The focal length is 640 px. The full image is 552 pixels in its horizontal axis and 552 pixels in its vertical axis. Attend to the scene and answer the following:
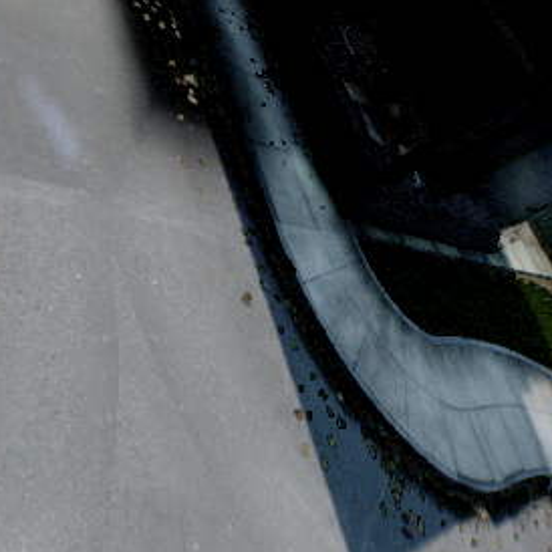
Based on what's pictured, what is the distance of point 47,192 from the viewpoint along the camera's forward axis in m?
7.51

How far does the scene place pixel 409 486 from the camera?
1157 cm

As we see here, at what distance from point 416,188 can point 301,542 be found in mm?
8750

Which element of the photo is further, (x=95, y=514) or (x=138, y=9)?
(x=138, y=9)

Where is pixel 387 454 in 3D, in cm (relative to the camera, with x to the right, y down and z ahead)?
(170, 272, 1142)

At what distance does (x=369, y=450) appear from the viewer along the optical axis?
36.2ft

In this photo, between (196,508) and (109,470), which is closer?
(109,470)

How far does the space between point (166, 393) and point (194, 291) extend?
65.8 inches

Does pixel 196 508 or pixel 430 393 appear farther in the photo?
pixel 430 393

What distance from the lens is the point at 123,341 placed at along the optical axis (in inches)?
301

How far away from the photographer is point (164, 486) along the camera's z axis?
7.34 meters

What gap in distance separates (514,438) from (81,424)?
1161 cm

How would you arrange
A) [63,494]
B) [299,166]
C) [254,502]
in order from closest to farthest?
1. [63,494]
2. [254,502]
3. [299,166]

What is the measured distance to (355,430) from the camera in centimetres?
1095

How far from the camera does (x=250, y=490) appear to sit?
8431mm

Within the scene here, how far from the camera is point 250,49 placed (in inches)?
542

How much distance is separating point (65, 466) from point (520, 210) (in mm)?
18672

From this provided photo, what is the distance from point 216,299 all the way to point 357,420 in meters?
3.32

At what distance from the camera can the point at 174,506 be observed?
7350mm

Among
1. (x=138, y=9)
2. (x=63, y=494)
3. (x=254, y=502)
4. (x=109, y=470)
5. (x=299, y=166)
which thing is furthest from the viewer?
(x=299, y=166)

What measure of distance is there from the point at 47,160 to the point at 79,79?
71.5 inches

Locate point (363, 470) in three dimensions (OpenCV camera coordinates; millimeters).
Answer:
(1222, 2781, 10656)

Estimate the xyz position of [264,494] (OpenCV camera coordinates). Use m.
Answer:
(-0.21, 2.58, 8.61)
